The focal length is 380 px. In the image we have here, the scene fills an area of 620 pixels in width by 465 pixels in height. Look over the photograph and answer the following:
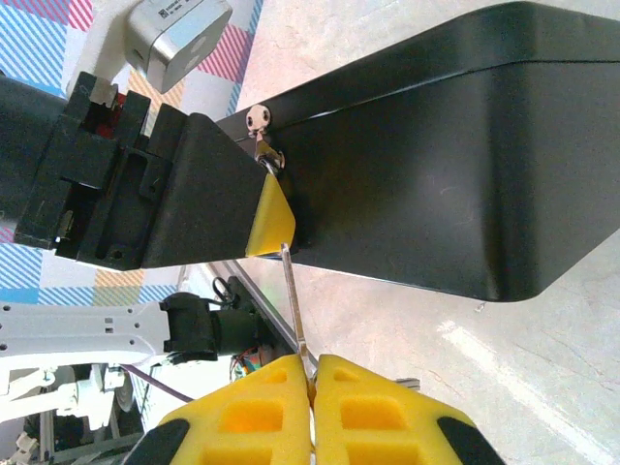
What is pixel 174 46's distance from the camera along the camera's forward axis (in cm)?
15.8

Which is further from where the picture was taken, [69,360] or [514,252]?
[69,360]

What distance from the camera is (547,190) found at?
0.11 m

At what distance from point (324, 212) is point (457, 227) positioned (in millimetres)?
62

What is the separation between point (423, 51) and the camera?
0.352ft

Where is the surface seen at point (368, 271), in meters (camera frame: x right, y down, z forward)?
(0.025, 0.015, 0.150)

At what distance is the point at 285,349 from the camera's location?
0.48 metres

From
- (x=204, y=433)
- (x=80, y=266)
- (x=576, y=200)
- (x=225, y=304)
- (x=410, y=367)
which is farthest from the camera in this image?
(x=80, y=266)

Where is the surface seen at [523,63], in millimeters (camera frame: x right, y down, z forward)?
(55, -43, 95)

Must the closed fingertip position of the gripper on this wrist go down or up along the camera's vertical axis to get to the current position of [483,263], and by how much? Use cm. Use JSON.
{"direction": "up", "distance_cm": 2.6}

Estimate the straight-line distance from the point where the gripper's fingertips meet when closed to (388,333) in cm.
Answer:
28.5

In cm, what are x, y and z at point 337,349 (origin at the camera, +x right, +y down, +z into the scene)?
(3.5, 12.6, 41.4)

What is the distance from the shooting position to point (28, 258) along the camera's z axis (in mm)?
644

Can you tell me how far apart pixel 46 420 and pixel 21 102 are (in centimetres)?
401.2

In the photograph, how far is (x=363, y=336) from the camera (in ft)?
1.26

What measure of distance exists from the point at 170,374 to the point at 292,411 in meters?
0.87

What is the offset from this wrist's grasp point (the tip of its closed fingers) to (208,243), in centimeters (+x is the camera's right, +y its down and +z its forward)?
(-3.6, -3.2, 4.4)

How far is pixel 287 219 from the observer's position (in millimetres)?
168

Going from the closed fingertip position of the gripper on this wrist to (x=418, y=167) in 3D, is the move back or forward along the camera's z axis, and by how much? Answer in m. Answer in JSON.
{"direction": "forward", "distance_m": 0.026}

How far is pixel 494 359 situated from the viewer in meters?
0.28

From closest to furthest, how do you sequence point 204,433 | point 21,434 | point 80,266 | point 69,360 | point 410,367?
point 204,433 < point 410,367 < point 69,360 < point 80,266 < point 21,434

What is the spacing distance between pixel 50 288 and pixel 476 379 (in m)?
0.71

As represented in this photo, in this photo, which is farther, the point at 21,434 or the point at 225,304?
the point at 21,434

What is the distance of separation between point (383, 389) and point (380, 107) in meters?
0.09

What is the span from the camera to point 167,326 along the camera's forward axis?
1.477 ft

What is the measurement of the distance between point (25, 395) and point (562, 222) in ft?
4.94
